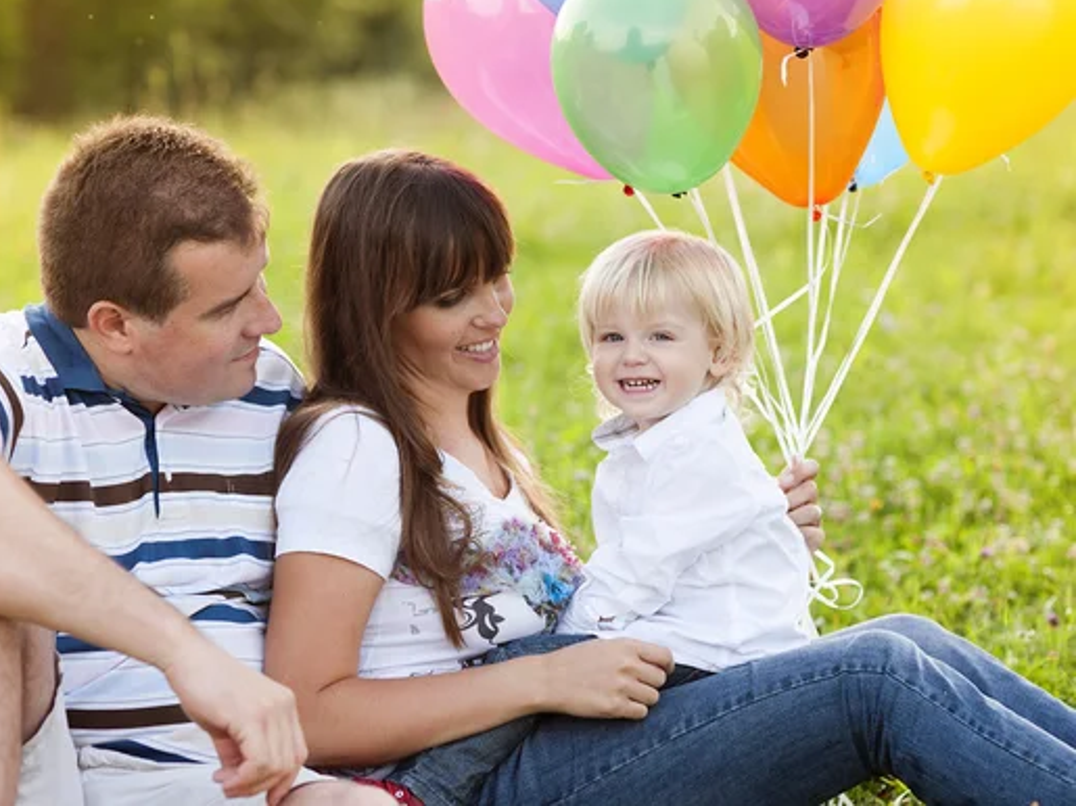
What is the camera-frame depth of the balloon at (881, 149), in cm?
349.6
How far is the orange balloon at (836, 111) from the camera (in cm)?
312.1
